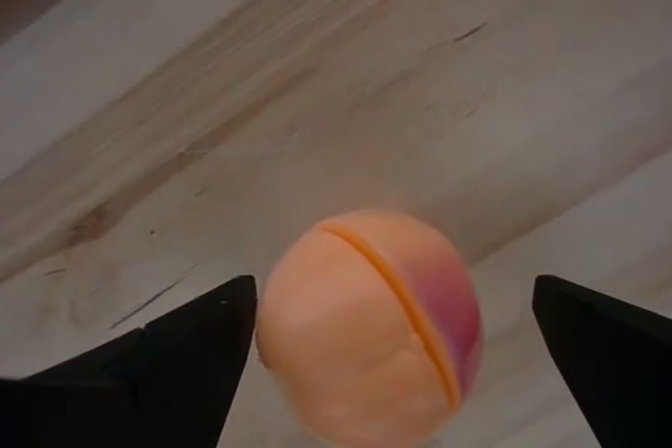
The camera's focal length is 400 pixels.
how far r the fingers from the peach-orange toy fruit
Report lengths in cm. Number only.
1.5
